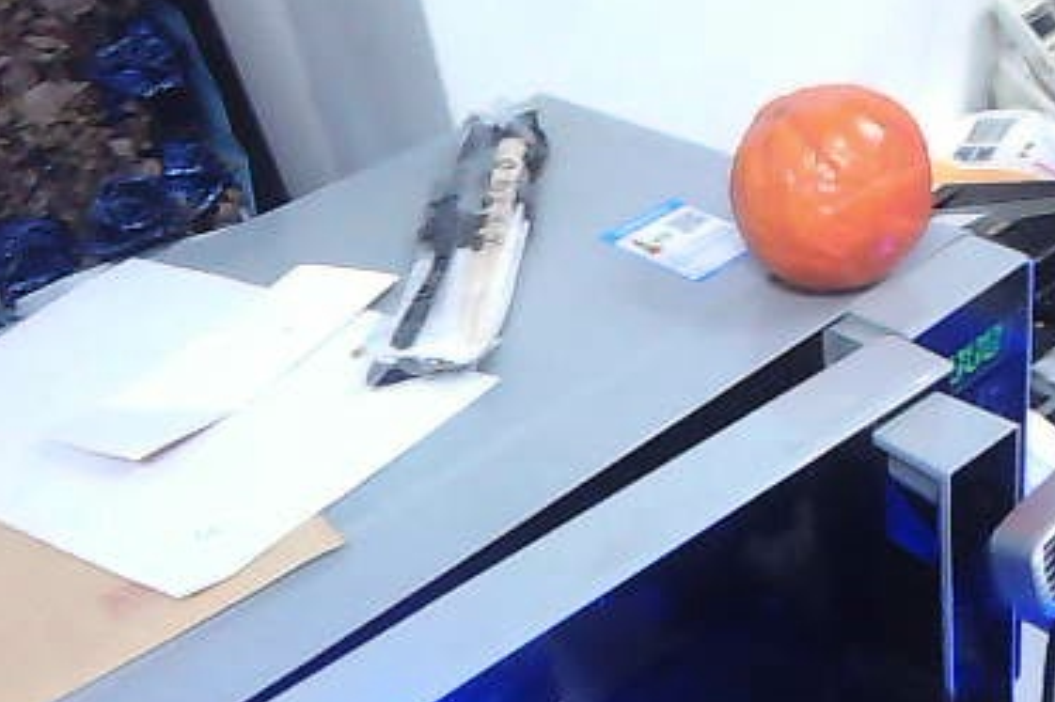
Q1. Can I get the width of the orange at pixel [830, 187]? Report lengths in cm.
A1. Roughly 7.5 centimetres

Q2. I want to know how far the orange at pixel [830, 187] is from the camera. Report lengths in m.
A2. Roughly 0.450 metres

